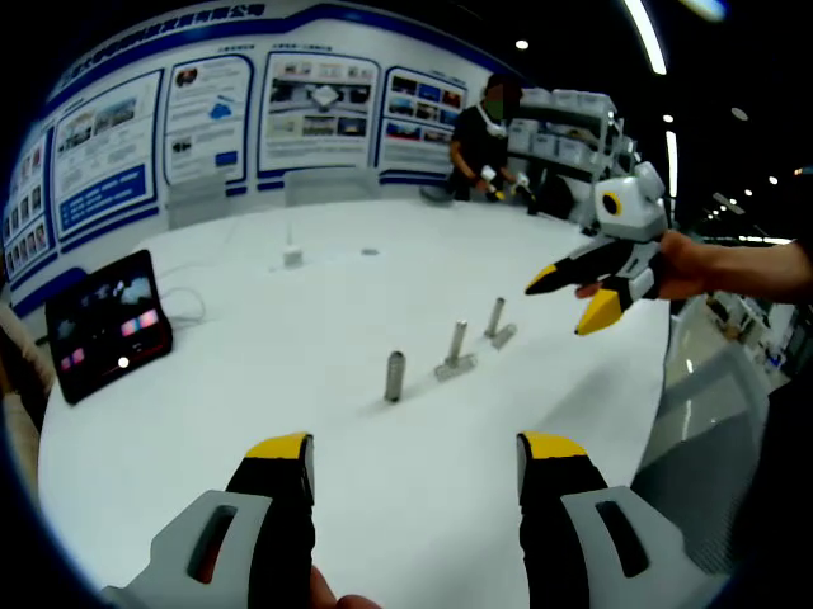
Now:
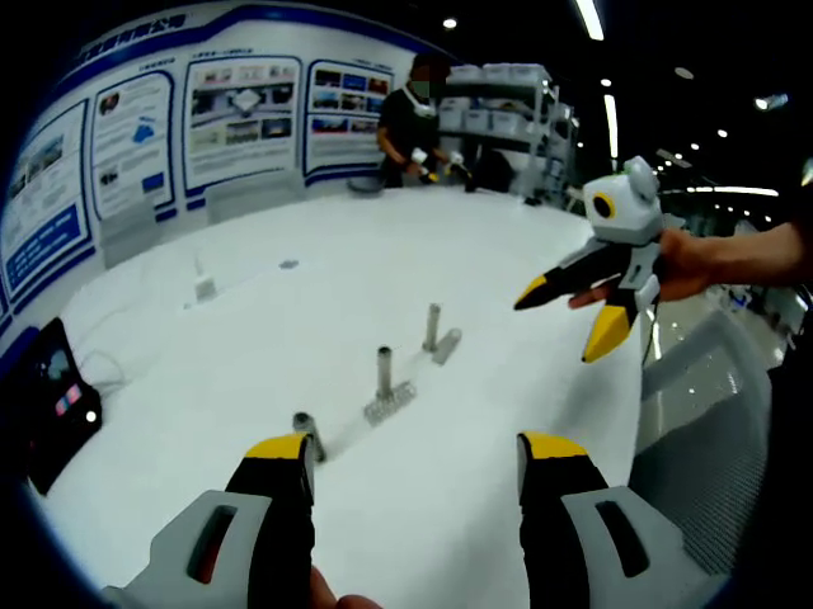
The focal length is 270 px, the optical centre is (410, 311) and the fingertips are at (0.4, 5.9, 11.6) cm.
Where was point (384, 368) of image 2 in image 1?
[456, 339]
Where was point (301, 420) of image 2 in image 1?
[398, 357]
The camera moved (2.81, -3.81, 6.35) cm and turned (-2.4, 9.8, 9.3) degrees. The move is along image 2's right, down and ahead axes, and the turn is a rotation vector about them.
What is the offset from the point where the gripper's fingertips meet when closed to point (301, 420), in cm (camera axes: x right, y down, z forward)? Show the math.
Same point in image 1: (398, 357)
Lens distortion: too large to triangulate
Depth by eye ≈ 15.7 cm
Right of the camera ≈ -7.2 cm
Down from the camera ≈ 7.2 cm
Offset = (right, down, depth) - fingertips = (-7.2, 7.2, 15.7) - (0.4, 5.9, 11.6) = (-7.6, 1.3, 4.1) cm
Between the fingers? no
